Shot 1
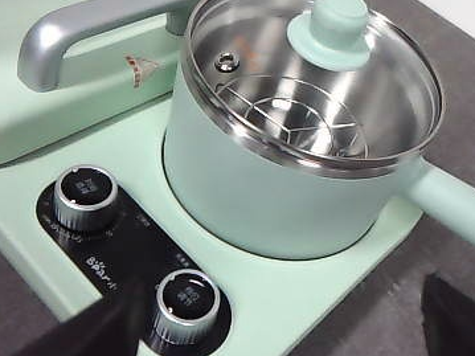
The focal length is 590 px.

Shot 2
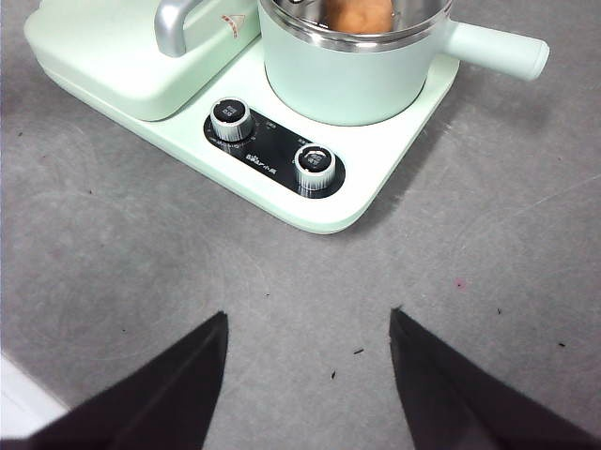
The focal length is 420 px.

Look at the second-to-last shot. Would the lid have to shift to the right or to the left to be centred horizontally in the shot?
Left.
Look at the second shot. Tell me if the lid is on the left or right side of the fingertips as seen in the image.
Left.
